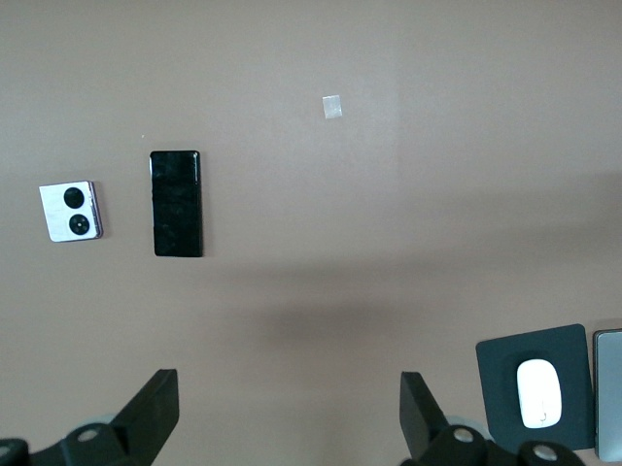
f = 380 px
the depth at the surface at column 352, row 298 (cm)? 56.7cm.
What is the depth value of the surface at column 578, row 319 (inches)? 21.8in.
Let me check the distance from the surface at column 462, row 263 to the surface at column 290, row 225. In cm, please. 25.8cm.
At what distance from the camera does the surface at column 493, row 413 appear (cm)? 58.1cm.
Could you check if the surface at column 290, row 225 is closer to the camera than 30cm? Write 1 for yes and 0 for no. 0
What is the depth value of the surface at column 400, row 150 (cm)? 53.2cm.
